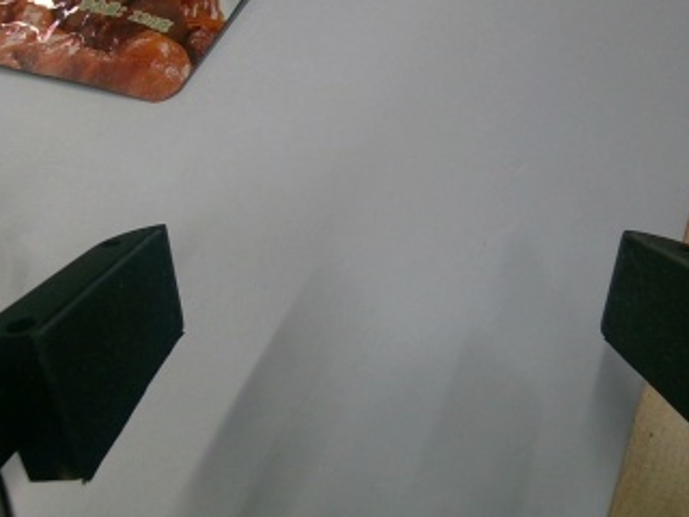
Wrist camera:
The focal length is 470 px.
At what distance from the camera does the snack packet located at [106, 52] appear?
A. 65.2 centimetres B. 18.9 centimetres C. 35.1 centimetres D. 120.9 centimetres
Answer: B
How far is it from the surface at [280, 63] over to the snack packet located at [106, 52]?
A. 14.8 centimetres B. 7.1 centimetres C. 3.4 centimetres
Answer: B
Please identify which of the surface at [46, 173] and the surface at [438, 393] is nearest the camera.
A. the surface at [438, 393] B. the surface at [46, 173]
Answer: A
